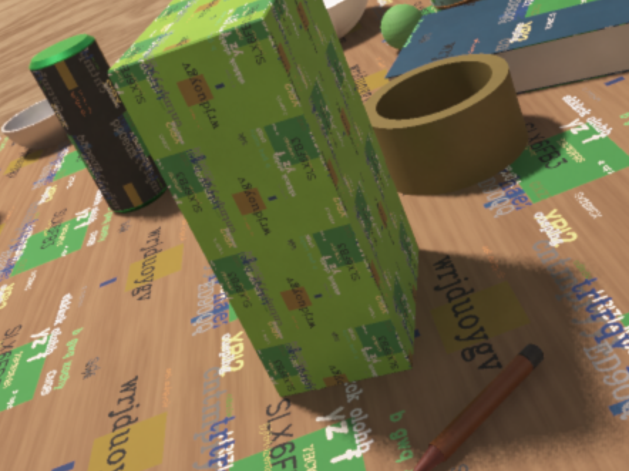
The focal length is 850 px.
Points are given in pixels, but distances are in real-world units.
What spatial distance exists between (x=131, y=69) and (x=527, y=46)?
331mm

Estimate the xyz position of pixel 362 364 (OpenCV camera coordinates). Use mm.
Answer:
(22, 59, 391)

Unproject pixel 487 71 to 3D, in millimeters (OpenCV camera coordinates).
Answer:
(110, -104, 538)

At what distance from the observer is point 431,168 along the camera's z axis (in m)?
0.51

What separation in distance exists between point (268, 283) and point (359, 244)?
0.151 feet

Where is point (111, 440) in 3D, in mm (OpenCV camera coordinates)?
(-101, 103, 433)

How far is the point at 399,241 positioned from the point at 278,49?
0.14m

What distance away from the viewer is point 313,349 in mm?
390

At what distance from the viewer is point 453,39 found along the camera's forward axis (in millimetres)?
637

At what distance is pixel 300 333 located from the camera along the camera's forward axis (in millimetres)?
386

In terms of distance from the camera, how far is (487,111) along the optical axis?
0.49 m

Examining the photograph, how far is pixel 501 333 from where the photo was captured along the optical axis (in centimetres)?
38.6

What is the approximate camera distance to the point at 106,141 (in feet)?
2.13

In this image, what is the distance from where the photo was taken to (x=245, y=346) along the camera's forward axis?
45.8 centimetres

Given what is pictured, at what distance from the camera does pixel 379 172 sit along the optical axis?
42.6 centimetres
